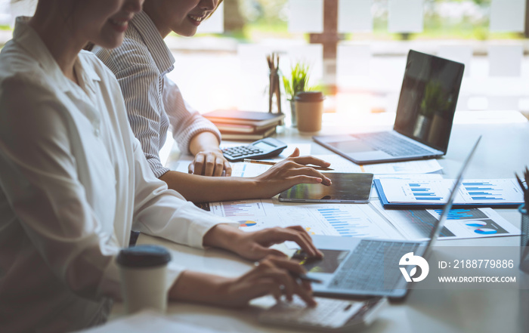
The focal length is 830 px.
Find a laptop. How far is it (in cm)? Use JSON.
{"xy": [372, 259], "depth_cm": 139.3}
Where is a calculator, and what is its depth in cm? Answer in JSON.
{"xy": [325, 314], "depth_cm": 122.0}
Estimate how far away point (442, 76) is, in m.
2.055
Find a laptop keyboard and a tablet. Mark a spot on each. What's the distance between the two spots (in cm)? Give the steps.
Laptop keyboard: at (372, 266), depth ≈ 137.0 cm
Tablet: at (332, 192), depth ≈ 177.2 cm
Difference across the image ≈ 11.4 cm
Depth difference = 177.2 - 137.0 = 40.2 cm
Total distance = √(difference across the image² + depth difference²) = √(11.4² + 40.2²) = 41.8 cm
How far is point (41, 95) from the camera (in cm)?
126.2
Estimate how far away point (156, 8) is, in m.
1.920
